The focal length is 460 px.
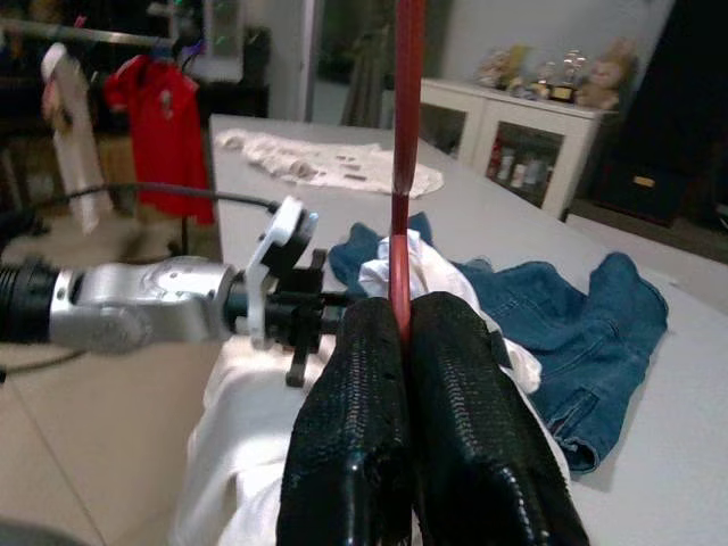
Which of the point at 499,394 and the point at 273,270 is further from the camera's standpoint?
the point at 273,270

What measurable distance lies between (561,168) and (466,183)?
0.456 metres

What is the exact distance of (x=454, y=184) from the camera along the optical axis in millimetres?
1086

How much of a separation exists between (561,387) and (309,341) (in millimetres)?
272

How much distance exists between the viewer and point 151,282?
0.329 m

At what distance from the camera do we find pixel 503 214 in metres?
0.944

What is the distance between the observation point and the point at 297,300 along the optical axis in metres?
0.348

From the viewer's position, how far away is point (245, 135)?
1.184 meters

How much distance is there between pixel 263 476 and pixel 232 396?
0.081m

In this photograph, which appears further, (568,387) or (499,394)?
(568,387)

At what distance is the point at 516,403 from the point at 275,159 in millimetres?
992

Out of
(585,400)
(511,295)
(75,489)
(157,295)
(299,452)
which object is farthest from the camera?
(75,489)

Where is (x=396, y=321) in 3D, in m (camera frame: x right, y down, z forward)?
(0.006, 0.009, 0.082)

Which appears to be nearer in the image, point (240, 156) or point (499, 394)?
point (499, 394)

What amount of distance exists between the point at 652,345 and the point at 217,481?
1.671ft

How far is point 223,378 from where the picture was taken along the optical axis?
40.1 centimetres

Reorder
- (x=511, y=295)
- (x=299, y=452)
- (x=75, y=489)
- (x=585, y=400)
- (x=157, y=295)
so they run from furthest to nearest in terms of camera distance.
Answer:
(x=75, y=489), (x=511, y=295), (x=585, y=400), (x=157, y=295), (x=299, y=452)

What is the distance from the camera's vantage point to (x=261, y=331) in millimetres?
343

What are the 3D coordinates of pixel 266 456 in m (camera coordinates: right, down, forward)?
(-0.070, 0.134, 0.328)

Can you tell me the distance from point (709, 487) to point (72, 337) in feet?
1.705

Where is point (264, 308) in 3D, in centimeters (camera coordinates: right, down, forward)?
(-7.4, 3.0, 34.0)

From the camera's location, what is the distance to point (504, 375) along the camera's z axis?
0.069 meters

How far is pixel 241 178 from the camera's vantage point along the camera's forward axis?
3.102 feet
